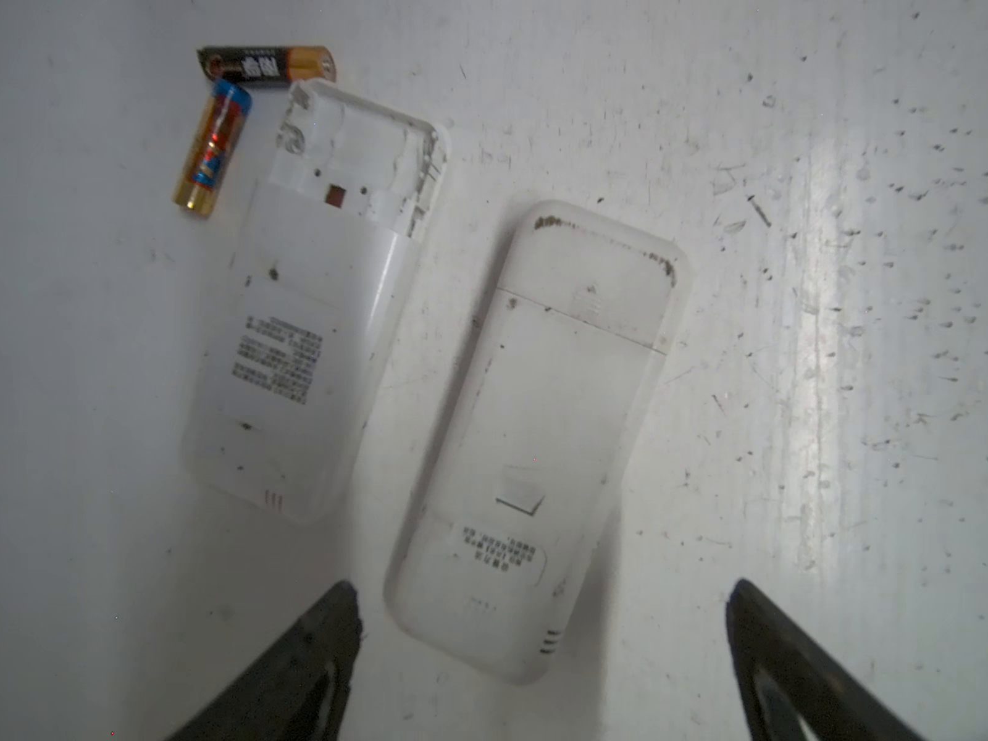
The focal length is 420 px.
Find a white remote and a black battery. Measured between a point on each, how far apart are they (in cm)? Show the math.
White remote: at (308, 322), depth ≈ 12.7 cm
Black battery: at (265, 63), depth ≈ 13.6 cm
Difference across the image ≈ 8.2 cm
Depth difference = 13.6 − 12.7 = 0.9 cm
Distance = √(difference across the image² + depth difference²) = √(8.2² + 0.9²) = 8.2 cm
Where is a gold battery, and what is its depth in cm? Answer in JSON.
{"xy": [212, 149], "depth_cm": 14.0}
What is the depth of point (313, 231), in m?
0.126
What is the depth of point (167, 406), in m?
0.151
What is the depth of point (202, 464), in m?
0.135
